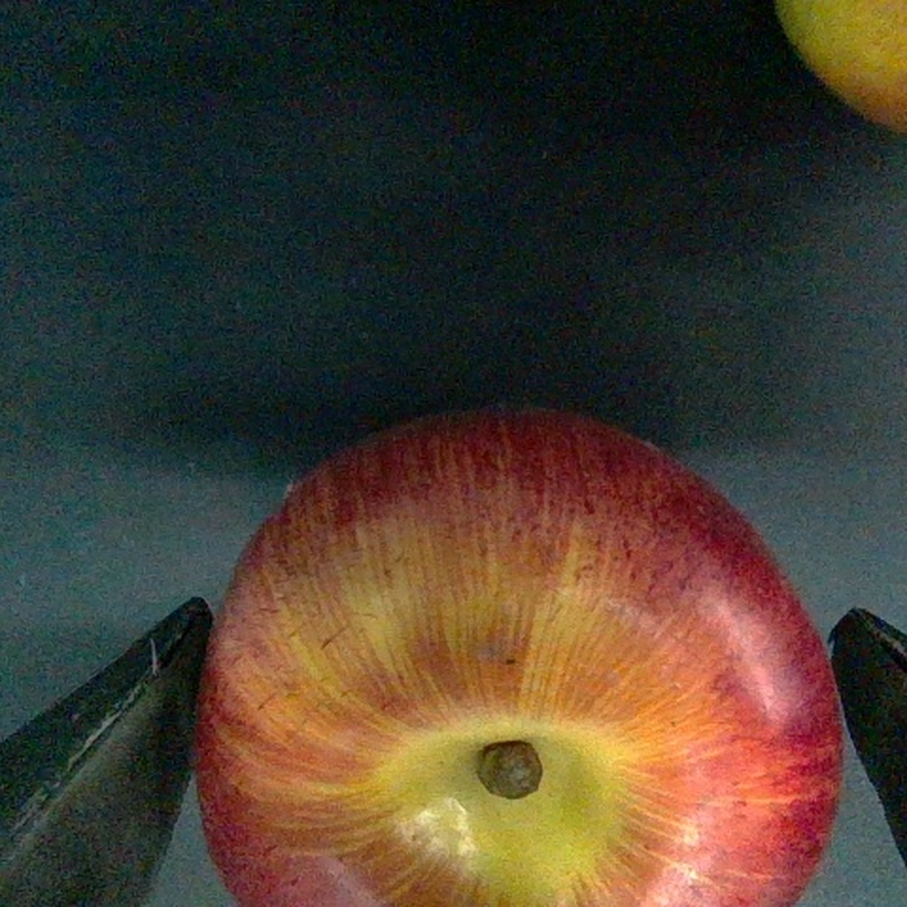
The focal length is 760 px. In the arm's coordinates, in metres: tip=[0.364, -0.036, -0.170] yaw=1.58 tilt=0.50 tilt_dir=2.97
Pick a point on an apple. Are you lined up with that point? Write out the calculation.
Apple: pixel (518, 669)
Where the gripper would land: (520, 630)
Offset right in the picture ≈ -0.005 m
Offset up in the picture ≈ 0.003 m
Picture right, in the arm's axes = (cos(yaw), sin(yaw)) = (cos(1.58), sin(1.58)) = (-0.009, 1.000)
Picture up, in the arm's axes = (-sin(yaw), cos(yaw)) = (-1.000, -0.009)
Move = offset right · picture right + offset up · picture up = -0.005 · (-0.009, 1.000) + 0.003 · (-1.000, -0.009) = (-0.003, -0.005) m
Goal = tip + move = (0.364, -0.036) + (-0.003, -0.005) = (0.361, -0.041) m
Distance to move = √((-0.003)² + (-0.005)²) = 0.006 m
Lined up (within 0.02 m)? 0.006 < 0.02, so yes
